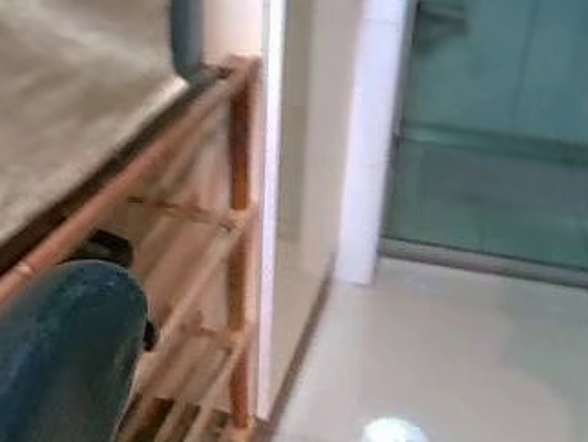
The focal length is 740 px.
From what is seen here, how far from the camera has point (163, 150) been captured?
1.911 feet

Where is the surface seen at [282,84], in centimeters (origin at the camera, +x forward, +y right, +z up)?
(82.4, -1.2, 15.1)

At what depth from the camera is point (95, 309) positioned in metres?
0.09

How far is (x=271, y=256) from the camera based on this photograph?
2.996ft

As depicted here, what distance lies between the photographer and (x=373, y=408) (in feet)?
3.72

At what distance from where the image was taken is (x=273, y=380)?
3.337ft

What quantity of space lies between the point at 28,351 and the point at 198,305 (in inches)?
30.25

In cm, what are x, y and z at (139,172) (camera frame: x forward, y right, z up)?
(54.9, -11.3, 3.6)

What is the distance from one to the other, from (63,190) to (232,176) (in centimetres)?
39.5

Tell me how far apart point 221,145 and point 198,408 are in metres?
0.32

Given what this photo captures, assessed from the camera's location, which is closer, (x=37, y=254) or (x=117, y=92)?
(x=37, y=254)

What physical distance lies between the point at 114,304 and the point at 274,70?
0.74 metres

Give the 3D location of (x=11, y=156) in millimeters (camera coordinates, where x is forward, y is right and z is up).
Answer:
(412, -155, 36)

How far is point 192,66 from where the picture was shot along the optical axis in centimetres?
67.9

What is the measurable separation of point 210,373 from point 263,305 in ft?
0.35

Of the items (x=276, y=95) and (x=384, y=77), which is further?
(x=384, y=77)

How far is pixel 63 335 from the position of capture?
76mm

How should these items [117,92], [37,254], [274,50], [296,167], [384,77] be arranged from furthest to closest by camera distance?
1. [384,77]
2. [296,167]
3. [274,50]
4. [117,92]
5. [37,254]

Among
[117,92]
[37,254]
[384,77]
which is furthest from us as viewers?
[384,77]

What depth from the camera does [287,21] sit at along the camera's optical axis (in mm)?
795

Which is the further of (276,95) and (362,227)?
(362,227)

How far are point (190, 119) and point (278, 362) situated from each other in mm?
495

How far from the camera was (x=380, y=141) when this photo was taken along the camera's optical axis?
1284mm
